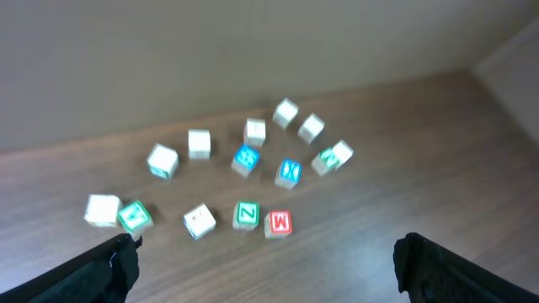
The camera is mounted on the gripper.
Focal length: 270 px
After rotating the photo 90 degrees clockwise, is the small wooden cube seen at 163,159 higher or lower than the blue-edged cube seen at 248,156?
higher
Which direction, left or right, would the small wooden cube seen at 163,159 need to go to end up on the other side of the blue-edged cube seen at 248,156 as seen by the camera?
right
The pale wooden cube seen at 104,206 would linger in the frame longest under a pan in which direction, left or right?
left
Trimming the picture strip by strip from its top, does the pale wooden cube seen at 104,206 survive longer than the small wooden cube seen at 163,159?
yes
